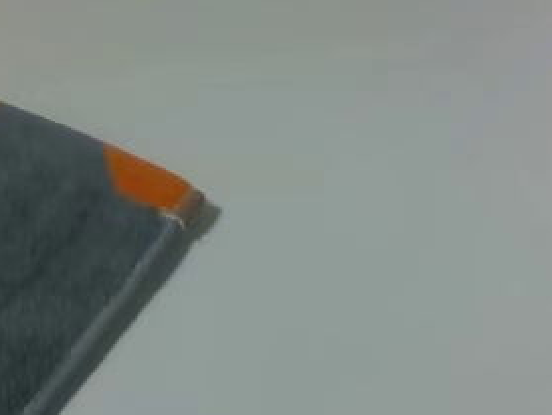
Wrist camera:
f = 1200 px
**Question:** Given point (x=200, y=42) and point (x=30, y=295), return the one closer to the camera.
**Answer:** Of point (x=200, y=42) and point (x=30, y=295), nearest the camera position is point (x=30, y=295).

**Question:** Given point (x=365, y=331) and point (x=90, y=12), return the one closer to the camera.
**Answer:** Of point (x=365, y=331) and point (x=90, y=12), nearest the camera position is point (x=365, y=331).

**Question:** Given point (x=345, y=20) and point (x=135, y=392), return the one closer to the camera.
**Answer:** Of point (x=345, y=20) and point (x=135, y=392), nearest the camera position is point (x=135, y=392).

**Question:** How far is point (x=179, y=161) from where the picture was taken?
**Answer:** From where the picture was taken, point (x=179, y=161) is about 51.7 cm away.

